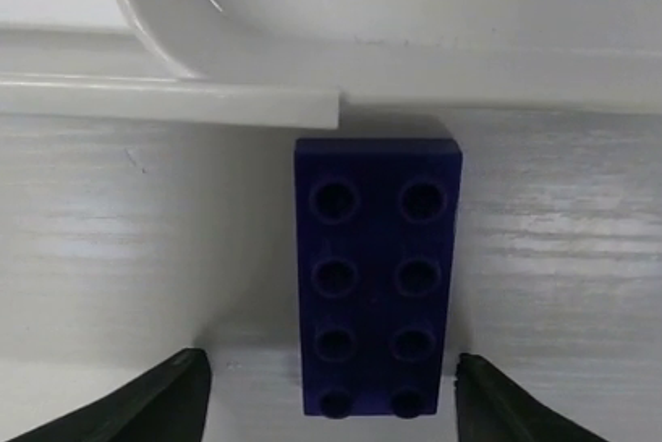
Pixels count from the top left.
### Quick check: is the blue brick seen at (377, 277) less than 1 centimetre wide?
no

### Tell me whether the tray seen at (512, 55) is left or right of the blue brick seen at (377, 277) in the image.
right

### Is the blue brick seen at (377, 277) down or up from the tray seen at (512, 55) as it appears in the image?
down

